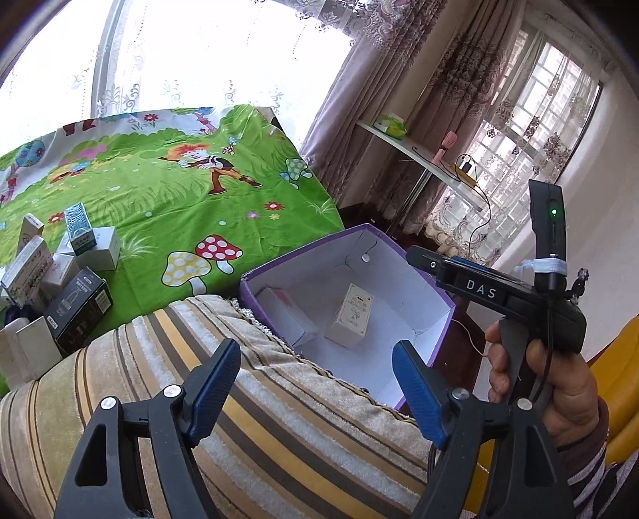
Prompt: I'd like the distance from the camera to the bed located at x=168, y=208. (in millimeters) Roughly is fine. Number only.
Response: 326

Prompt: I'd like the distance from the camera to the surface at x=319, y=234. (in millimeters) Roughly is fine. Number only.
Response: 406

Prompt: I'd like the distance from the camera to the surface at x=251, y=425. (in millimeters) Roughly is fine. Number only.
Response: 112

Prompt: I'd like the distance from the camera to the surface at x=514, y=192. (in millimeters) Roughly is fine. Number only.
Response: 1146

